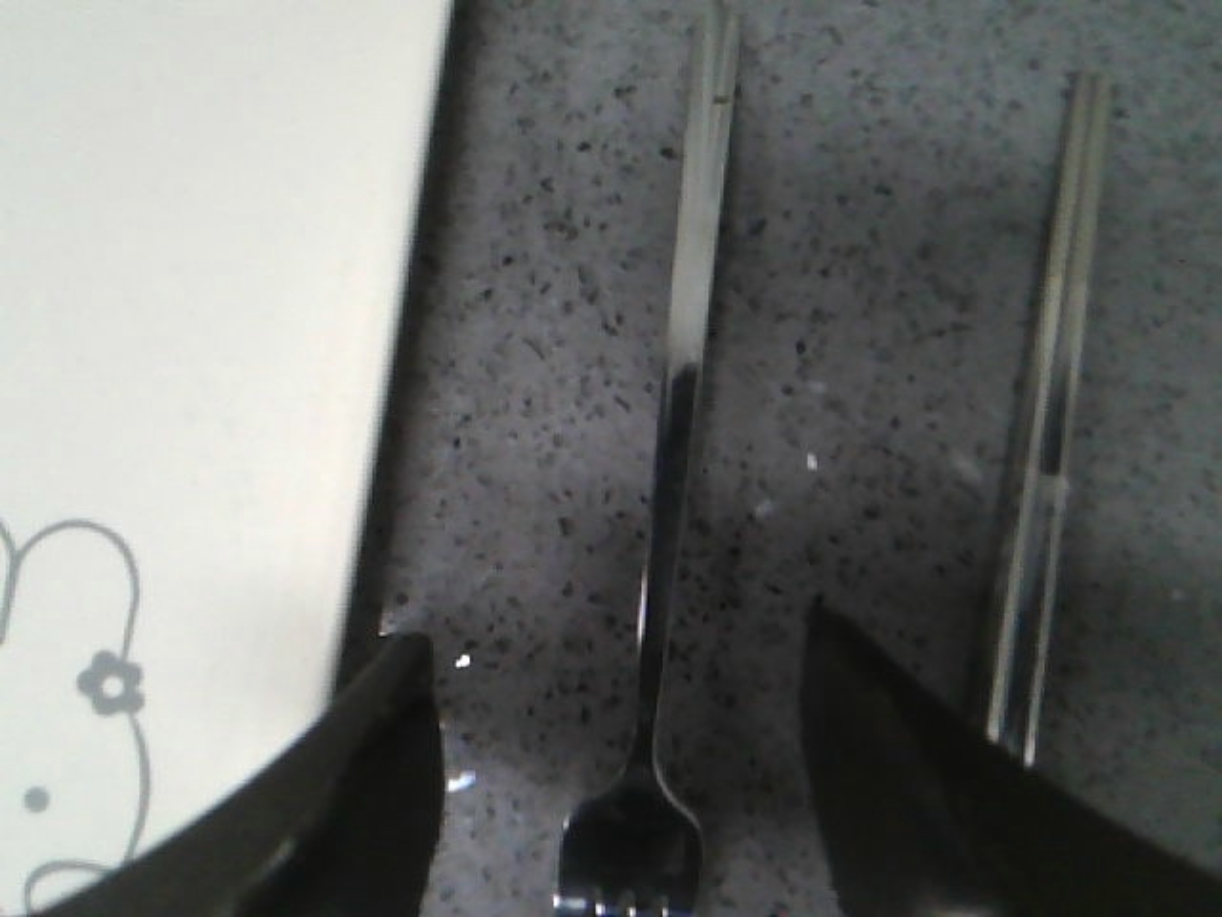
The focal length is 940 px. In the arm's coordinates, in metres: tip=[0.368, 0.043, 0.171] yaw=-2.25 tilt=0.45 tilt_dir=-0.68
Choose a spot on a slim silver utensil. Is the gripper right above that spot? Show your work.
Slim silver utensil: pixel (1024, 593)
Spot straight below the gripper: (626, 639)
Gap right in the picture ≈ 0.072 m
Gap up in the picture ≈ 0.007 m
Picture right, in the arm's axes = (cos(yaw), sin(yaw)) = (cos(-2.25), sin(-2.25)) = (-0.628, -0.778)
Picture up, in the arm's axes = (-sin(yaw), cos(yaw)) = (0.778, -0.628)
Move = gap right × picture right + gap up × picture up = 0.072 × (-0.628, -0.778) + 0.007 × (0.778, -0.628) = (-0.040, -0.060) m
New position = tip + move = (0.368, 0.043) + (-0.040, -0.060) = (0.328, -0.017) m
Length of the move = √((-0.040)² + (-0.060)²) = 0.072 m
Lined up (within 0.02 m)? 0.072 ≥ 0.02, so no
